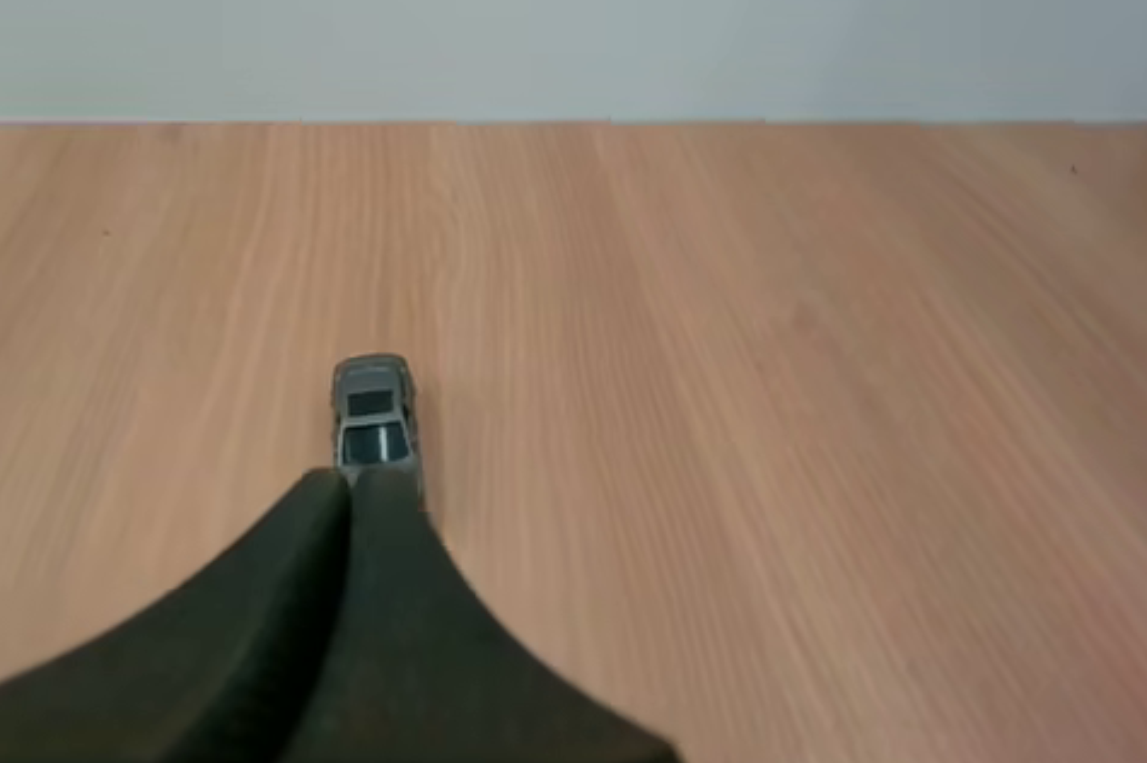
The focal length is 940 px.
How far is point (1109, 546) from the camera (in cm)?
27.7
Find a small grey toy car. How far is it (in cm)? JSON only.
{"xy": [373, 385], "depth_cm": 29.2}
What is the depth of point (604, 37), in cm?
47.3
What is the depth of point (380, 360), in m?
0.30
